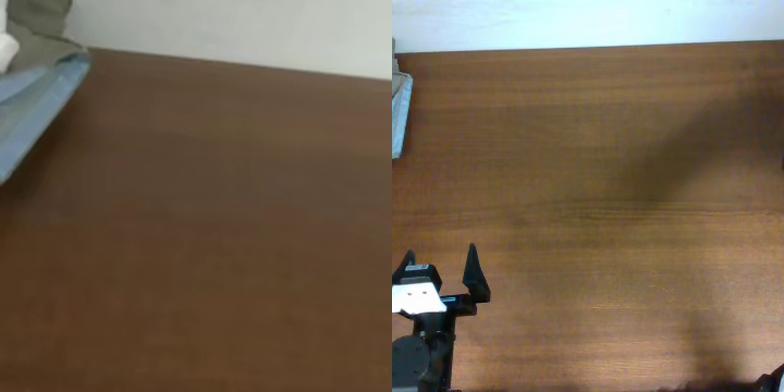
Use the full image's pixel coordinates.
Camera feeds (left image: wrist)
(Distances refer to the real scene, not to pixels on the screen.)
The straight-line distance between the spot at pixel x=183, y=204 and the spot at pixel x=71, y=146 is 108 mm.
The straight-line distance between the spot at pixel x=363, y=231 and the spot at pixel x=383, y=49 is 263 mm.
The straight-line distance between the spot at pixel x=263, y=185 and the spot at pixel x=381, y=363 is 167 mm.
